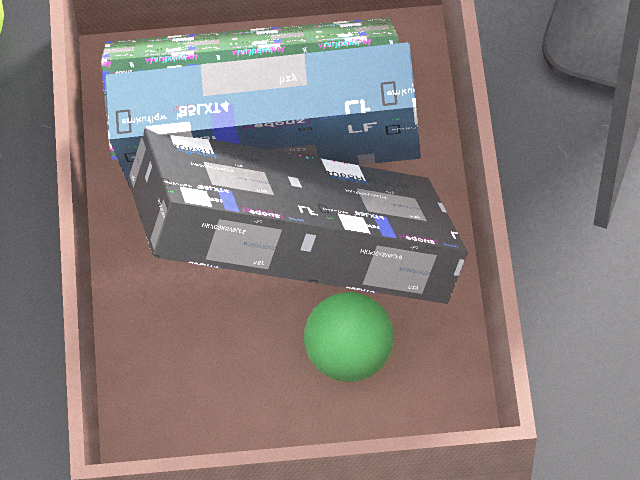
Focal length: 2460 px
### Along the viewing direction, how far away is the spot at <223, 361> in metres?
1.53 m

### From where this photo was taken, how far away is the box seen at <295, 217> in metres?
1.40 m

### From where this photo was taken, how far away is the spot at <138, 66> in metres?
1.52 m

